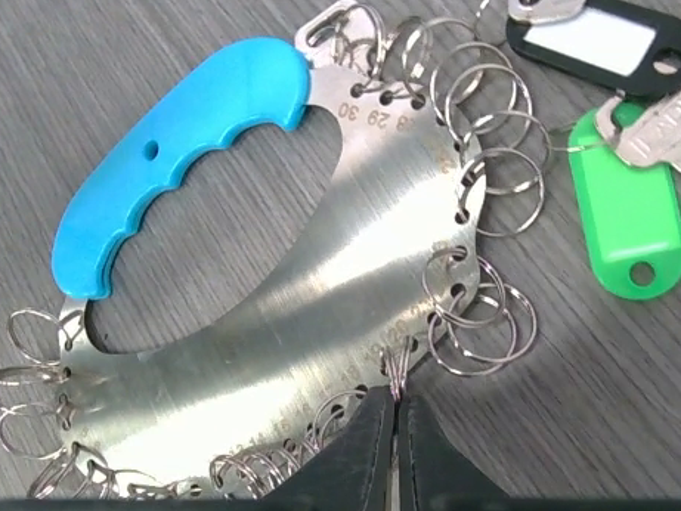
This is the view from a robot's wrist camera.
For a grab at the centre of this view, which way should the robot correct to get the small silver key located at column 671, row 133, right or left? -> right
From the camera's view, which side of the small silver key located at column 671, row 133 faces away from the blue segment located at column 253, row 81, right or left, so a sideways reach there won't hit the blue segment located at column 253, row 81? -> right
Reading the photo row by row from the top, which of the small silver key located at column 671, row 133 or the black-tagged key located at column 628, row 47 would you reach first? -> the black-tagged key
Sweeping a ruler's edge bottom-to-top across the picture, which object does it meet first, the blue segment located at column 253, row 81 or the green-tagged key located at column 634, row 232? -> the green-tagged key
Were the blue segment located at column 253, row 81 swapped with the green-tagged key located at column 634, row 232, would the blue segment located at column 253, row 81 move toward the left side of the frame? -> no
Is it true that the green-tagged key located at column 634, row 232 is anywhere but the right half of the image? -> no
